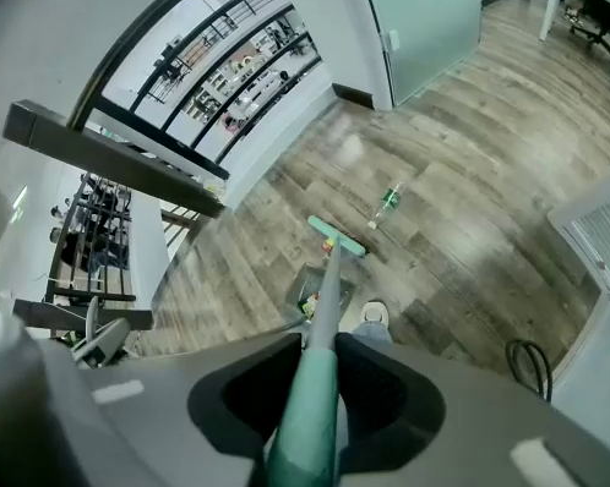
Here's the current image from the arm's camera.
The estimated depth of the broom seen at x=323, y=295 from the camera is 14 cm.
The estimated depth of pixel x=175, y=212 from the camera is 324 cm.
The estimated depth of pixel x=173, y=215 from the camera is 304 cm.
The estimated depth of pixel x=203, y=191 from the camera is 104 cm.
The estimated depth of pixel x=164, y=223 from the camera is 287 cm.
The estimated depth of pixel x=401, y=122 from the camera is 74 cm.
